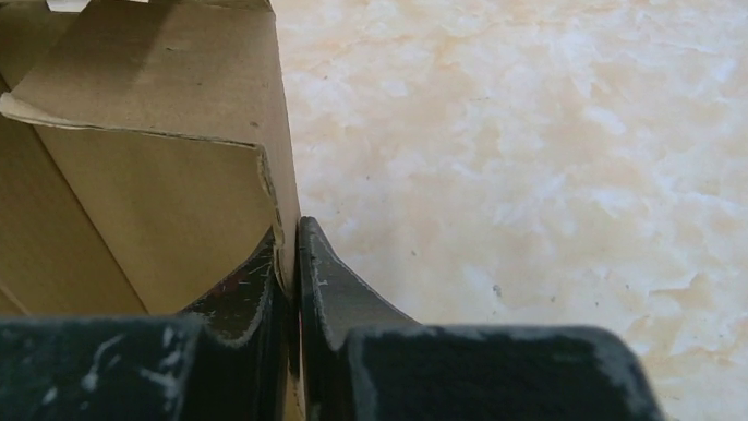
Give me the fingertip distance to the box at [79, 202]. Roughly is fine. around 8 cm
